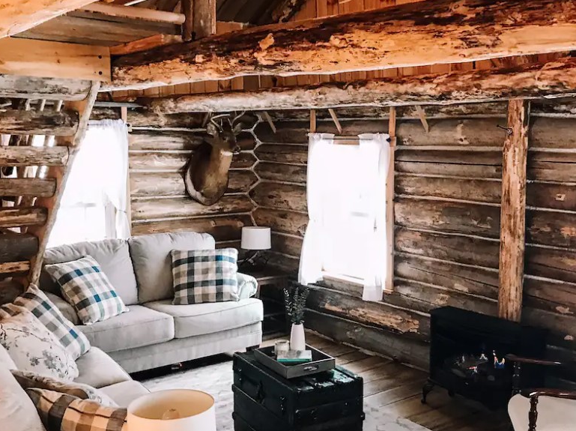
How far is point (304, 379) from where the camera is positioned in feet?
13.5

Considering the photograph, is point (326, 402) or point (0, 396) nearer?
point (0, 396)

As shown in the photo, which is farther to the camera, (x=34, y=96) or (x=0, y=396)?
(x=34, y=96)

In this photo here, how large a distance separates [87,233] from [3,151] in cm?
250

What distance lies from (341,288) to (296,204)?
44.7 inches

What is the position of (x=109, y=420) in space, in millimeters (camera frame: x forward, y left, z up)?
(2532, 662, -767)

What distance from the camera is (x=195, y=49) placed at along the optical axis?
351 centimetres

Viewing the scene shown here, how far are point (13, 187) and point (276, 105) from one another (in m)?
2.13

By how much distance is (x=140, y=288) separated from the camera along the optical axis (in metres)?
6.22

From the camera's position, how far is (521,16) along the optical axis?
1986 millimetres

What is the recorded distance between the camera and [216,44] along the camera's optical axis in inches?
131

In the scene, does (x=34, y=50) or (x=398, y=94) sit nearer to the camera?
(x=34, y=50)

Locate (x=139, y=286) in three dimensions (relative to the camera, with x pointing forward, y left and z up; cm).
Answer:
(622, 135, -65)

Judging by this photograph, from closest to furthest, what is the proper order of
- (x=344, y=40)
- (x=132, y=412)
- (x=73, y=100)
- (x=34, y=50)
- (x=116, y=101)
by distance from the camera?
1. (x=132, y=412)
2. (x=344, y=40)
3. (x=34, y=50)
4. (x=73, y=100)
5. (x=116, y=101)

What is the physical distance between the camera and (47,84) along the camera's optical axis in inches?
158

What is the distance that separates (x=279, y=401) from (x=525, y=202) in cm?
241

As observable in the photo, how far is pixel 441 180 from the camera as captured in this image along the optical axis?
571cm

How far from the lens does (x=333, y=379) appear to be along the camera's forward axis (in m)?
4.12

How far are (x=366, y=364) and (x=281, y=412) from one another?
2.22 metres

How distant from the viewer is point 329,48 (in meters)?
2.64

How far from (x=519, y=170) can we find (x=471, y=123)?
67cm

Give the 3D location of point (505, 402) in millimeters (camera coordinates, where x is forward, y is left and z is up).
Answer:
(4680, -1575, -1359)

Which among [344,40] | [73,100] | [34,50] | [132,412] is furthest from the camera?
[73,100]
